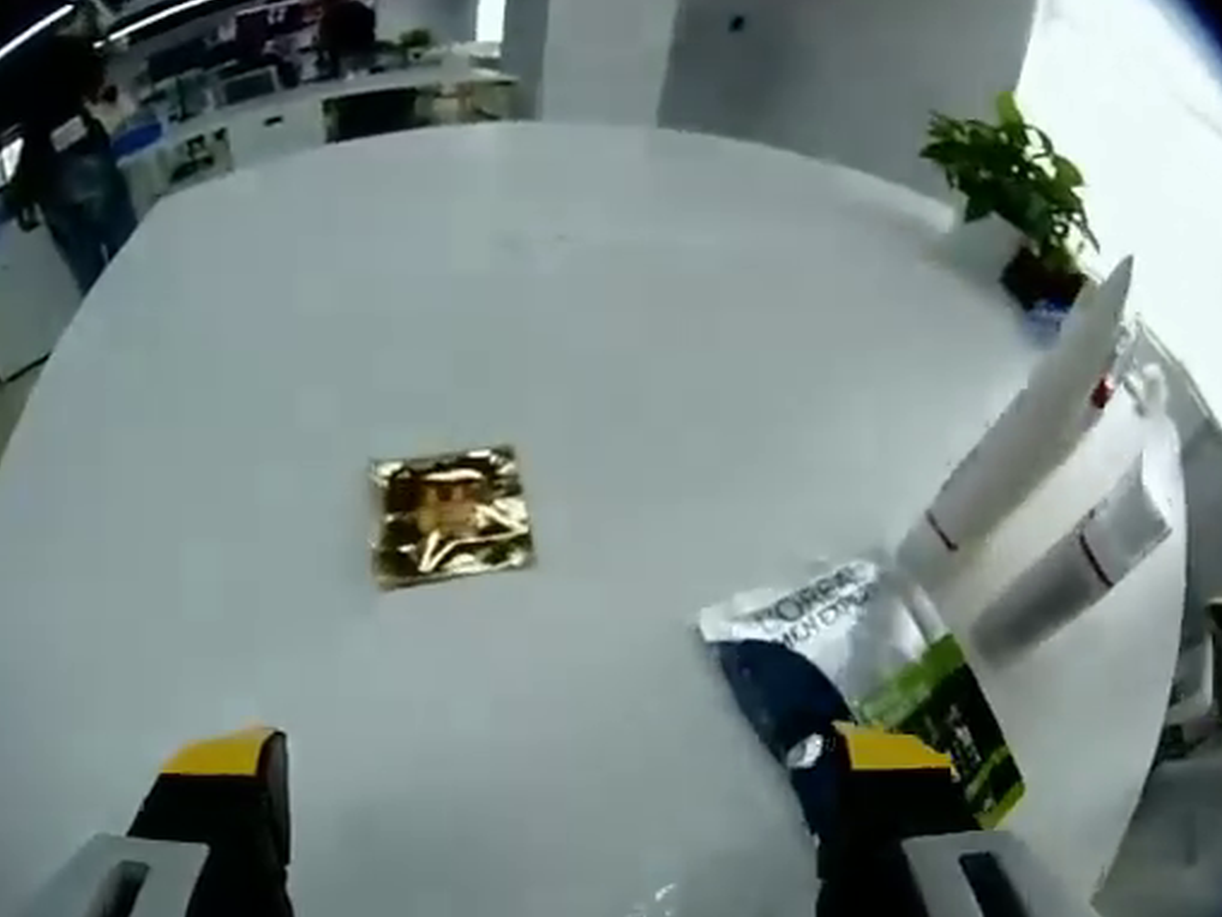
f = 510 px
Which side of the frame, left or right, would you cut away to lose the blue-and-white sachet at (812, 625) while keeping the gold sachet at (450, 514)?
Right.
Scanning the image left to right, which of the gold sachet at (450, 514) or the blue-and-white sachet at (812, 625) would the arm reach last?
The blue-and-white sachet.
